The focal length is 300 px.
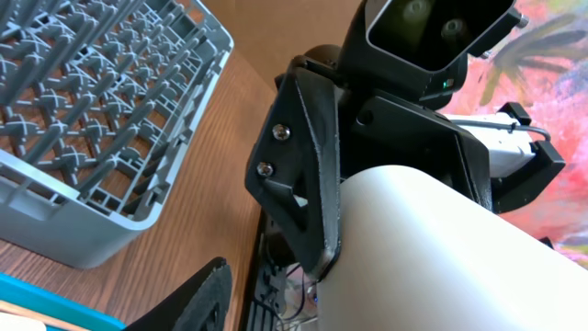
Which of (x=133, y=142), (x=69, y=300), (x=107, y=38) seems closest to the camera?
(x=69, y=300)

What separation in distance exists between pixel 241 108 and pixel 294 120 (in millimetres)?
633

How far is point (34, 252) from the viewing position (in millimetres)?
287

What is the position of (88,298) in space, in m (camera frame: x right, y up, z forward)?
(-0.213, -0.136, 0.305)

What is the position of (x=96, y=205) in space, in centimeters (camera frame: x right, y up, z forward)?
(-17.4, -3.4, 25.9)

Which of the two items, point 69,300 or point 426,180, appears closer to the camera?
point 426,180

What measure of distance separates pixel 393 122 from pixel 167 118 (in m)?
0.441

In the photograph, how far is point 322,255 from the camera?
0.086m

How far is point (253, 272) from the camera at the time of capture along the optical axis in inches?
19.69

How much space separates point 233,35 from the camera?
850mm

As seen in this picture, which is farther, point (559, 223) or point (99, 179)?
point (559, 223)

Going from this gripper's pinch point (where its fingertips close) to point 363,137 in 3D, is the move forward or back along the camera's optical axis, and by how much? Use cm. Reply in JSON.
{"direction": "forward", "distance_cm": 6.2}

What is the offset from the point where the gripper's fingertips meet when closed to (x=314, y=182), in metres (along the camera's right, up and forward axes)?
(0.007, 0.028, 0.003)

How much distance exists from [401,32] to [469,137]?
0.201ft

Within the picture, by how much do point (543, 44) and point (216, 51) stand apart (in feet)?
2.957

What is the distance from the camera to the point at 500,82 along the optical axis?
0.903 m

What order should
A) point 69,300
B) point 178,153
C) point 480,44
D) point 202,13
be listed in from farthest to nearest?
point 202,13 > point 178,153 > point 69,300 > point 480,44

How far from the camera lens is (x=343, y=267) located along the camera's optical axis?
0.260 ft

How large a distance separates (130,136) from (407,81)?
0.306 metres

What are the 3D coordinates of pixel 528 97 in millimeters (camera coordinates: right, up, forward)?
(729, 216, 921)

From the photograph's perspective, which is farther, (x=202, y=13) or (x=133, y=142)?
(x=202, y=13)

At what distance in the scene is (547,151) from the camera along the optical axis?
1.054ft

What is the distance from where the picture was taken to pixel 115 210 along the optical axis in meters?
0.355

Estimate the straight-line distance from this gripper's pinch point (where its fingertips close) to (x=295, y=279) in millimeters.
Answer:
494

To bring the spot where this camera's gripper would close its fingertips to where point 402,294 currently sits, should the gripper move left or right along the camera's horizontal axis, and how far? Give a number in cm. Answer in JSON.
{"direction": "right", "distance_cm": 2.2}

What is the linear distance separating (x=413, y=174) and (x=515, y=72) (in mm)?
1037

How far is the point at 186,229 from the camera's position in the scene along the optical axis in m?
0.439
